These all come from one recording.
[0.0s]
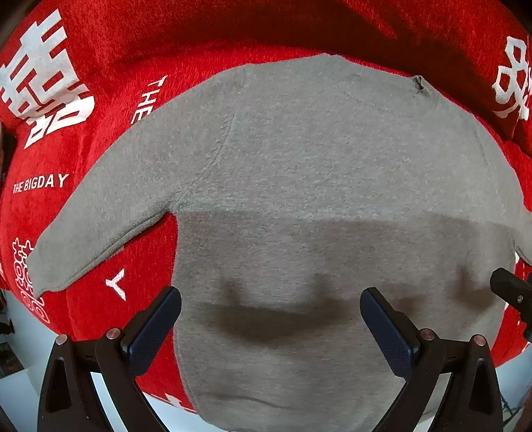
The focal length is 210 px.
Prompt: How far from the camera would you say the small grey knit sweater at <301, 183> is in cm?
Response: Approximately 17.9 centimeters.

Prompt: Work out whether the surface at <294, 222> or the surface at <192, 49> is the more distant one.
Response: I'd go with the surface at <192, 49>.

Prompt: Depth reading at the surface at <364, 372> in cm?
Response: Around 14.1 centimeters.

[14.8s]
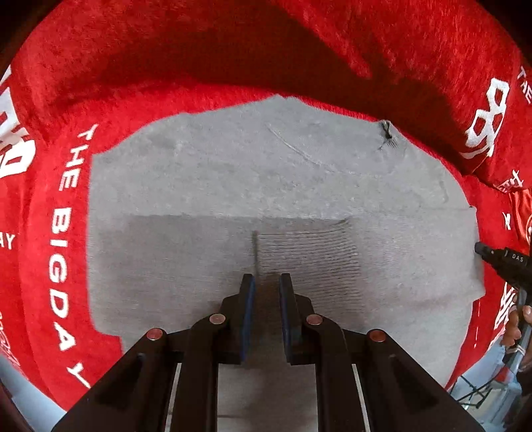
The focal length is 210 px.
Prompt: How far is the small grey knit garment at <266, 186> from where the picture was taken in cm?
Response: It's 16.2 centimeters away.

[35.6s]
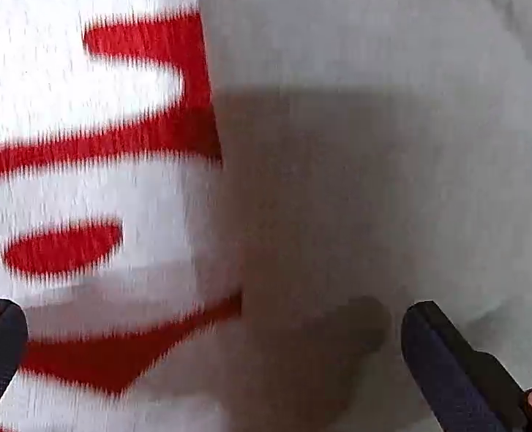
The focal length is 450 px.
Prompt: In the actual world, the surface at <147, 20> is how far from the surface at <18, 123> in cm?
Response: Somewhere around 7.9 centimeters.

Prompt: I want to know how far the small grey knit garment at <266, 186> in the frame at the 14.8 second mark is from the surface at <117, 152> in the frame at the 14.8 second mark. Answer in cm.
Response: Approximately 15.0 centimeters.

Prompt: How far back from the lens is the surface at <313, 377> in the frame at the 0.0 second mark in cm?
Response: Approximately 14.4 centimeters.

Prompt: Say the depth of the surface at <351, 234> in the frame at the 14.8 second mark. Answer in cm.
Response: It's 16.5 centimeters away.

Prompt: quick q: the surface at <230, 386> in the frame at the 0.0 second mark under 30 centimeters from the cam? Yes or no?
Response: yes

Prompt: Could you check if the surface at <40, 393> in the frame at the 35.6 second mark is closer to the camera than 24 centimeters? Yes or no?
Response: yes

